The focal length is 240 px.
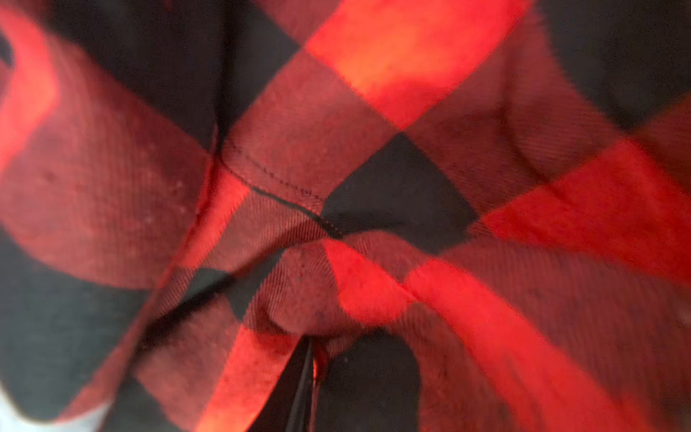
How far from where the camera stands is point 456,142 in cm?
7.2

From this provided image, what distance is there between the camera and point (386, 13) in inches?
2.44

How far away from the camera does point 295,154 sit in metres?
0.08

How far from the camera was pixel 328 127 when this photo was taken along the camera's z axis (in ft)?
0.24

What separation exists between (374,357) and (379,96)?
3.05 inches

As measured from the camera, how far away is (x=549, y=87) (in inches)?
2.43

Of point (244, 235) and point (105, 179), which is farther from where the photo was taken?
point (244, 235)

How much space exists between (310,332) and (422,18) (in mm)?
95

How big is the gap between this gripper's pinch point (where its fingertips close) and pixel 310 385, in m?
0.02

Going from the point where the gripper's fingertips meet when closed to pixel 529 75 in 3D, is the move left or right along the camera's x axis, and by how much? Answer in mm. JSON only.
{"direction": "right", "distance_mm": 49}

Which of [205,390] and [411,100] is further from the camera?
[205,390]

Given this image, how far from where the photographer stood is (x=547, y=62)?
6.1cm

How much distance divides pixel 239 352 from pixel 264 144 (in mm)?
73

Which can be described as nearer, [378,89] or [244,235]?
[378,89]

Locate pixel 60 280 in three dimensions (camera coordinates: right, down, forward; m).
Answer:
(-0.070, 0.016, 0.060)

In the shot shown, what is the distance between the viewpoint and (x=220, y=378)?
0.302 feet

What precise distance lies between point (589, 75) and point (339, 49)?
0.06 m

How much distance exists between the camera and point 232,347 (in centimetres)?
9.2

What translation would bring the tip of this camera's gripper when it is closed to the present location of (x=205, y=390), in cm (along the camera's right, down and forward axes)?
(-5.1, 1.4, -0.2)

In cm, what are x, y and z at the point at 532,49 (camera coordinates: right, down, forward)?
(4.8, -3.8, 6.1)

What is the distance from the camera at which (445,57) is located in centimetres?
6.4

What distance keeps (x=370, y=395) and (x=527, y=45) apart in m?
0.10

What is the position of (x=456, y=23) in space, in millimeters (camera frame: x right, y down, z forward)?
(29, -44, 61)
